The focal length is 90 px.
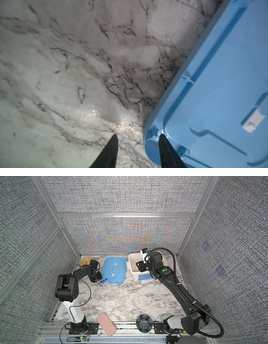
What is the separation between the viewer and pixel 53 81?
89mm

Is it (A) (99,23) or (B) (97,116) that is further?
(B) (97,116)

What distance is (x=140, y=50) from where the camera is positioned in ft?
0.292

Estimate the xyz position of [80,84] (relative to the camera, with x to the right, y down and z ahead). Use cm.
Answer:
(-5.7, -0.1, 9.2)

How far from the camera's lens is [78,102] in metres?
0.097

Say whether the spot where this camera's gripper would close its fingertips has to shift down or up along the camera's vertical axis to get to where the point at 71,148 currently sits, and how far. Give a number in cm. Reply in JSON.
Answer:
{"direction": "down", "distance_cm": 1.8}

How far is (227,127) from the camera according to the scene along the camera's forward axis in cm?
11.6

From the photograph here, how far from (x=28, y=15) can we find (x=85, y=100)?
7.7cm

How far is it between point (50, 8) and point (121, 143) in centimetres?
13.9

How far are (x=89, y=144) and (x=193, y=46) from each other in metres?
0.152

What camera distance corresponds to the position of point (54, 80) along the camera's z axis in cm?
8.9

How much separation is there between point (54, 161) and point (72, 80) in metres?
0.100

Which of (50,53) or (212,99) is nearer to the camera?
(50,53)

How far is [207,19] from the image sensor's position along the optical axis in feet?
0.285

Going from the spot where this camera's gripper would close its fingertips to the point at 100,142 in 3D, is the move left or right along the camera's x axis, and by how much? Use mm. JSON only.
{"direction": "left", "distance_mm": 45}

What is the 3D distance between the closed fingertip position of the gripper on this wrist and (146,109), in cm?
3.0

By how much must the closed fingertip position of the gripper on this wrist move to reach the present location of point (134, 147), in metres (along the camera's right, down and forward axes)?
(-0.003, 0.021, 0.025)

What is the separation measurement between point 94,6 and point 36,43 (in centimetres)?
5.7

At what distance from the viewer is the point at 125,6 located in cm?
7.9

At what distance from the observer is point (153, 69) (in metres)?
0.095

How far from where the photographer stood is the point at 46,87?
0.090 metres

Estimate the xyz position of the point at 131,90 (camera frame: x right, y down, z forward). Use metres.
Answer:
(-0.007, 0.005, 0.099)

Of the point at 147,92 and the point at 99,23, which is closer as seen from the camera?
the point at 99,23

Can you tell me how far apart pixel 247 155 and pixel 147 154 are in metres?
0.153

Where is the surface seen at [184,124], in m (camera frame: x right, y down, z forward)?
(0.054, 0.042, 0.109)
